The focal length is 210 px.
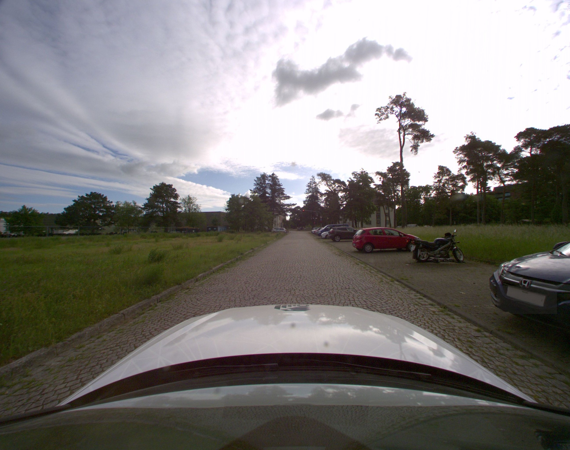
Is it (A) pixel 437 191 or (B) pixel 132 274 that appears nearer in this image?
(B) pixel 132 274

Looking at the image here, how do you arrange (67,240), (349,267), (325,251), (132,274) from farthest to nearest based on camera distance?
(67,240) > (325,251) > (349,267) > (132,274)

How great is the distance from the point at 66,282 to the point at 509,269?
9481 millimetres

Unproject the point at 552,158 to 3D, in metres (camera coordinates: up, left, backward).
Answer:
(11.17, -45.81, -37.04)

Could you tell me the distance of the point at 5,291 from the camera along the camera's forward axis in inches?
157

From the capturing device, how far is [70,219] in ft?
244

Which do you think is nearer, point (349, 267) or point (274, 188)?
point (349, 267)

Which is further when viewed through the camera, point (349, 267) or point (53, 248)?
point (53, 248)

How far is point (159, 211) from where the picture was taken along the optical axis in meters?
73.0

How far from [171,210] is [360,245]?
266 feet

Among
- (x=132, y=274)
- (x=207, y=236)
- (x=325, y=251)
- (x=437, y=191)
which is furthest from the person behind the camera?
(x=437, y=191)

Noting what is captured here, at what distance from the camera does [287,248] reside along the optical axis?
1619 centimetres

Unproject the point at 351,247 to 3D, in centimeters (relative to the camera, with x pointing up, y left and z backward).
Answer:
(-179, -468, -1594)

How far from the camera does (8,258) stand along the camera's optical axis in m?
11.6

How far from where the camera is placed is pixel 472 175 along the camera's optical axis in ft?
154

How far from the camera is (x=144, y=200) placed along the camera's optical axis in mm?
73010

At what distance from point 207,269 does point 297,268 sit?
3315mm

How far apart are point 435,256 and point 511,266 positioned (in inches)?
227

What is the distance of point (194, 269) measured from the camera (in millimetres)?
7538

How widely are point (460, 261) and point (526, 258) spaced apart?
583 centimetres

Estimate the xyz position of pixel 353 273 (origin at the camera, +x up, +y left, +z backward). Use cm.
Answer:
(-163, -218, -715)

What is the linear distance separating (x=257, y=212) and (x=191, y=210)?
36799 mm

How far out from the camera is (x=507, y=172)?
45.3 m
